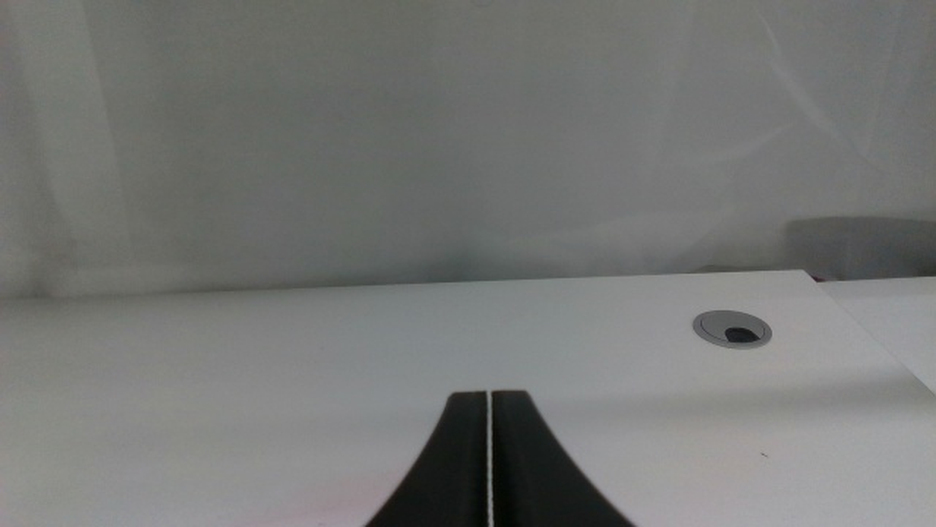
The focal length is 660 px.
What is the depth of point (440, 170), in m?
0.574
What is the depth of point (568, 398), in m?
0.435
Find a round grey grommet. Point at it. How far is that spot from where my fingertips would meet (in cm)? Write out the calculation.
Where the fingertips would meet: at (499, 445), depth ≈ 11.9 cm
Round grey grommet: at (736, 330), depth ≈ 51.0 cm
Ahead = object depth − fingertip depth = 51.0 − 11.9 = 39.1 cm
Right of the fingertips ≈ 20.6 cm
Down from the fingertips ≈ 1.6 cm
Total distance = √(ahead² + right² + down²) = √(39.1² + 20.6² + 1.6²) = 44.2 cm
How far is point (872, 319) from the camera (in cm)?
53.7
